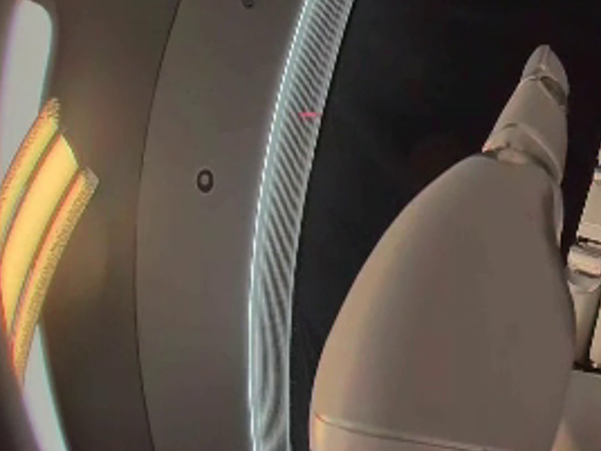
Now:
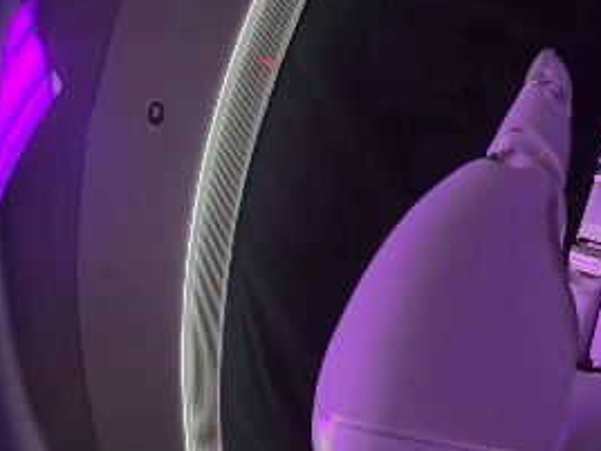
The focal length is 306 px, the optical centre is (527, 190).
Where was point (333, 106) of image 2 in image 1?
[377, 148]
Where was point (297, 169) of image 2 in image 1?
[349, 215]
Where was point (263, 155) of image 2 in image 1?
[314, 206]
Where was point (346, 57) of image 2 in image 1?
[385, 98]
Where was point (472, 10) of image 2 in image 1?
[505, 28]
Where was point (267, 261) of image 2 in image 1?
[328, 308]
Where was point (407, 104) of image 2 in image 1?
[452, 135]
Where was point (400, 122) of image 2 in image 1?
[447, 154]
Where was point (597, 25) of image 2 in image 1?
out of view
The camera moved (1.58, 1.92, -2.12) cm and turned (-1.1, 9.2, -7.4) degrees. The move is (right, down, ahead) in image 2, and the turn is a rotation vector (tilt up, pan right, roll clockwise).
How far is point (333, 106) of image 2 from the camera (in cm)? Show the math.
Same point in image 1: (377, 148)
Lens distortion: too large to triangulate
Depth ~ 82.7 cm
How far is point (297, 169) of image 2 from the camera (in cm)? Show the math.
Same point in image 1: (349, 215)
Lens distortion: too large to triangulate
Depth ~ 84.0 cm
